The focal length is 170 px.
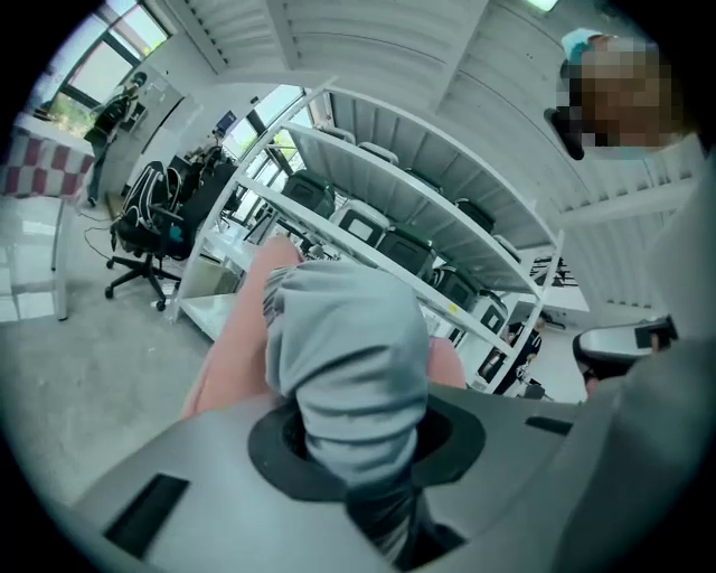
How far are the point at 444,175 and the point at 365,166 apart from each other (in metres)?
0.625

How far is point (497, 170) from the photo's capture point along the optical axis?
1285 mm

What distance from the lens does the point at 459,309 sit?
762 mm

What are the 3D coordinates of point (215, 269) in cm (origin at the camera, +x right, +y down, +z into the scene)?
(-111.8, -15.0, 106.2)

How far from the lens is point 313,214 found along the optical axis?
740 millimetres

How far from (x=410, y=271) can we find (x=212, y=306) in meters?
1.313

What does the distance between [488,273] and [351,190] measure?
4.029 feet

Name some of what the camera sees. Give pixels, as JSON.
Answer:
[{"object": "pink padded seat", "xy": [223, 359]}, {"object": "crumpled grey cloth", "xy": [347, 359]}]

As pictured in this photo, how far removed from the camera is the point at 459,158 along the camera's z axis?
80.4cm

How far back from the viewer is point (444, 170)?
98.1cm

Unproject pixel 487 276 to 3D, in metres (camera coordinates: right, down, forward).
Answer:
(0.983, -0.091, 1.138)

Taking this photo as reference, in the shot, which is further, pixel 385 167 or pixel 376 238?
pixel 376 238

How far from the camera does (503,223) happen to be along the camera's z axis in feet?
3.354

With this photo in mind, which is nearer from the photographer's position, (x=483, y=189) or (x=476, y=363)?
(x=483, y=189)

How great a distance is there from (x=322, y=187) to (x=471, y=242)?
922 millimetres

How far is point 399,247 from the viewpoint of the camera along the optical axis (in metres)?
0.841

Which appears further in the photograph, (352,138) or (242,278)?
(242,278)

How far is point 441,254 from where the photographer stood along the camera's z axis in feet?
4.418
